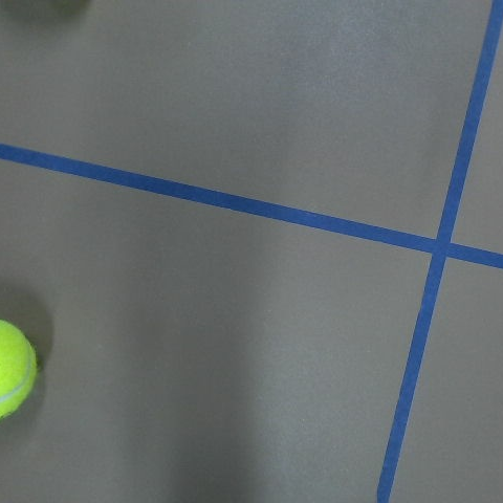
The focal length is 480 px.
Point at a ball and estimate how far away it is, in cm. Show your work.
Location: (7, 361)
Edges: (7, 322), (7, 414)
Span in the image = 414 - 322 = 92 px
True span ≈ 5.6 cm
Depth = focal length × true span / span in the image = 480 × 5.6 / 92 = 29.2 cm
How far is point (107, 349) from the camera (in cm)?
33.6
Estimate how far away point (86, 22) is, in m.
0.322
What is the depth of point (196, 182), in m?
0.331
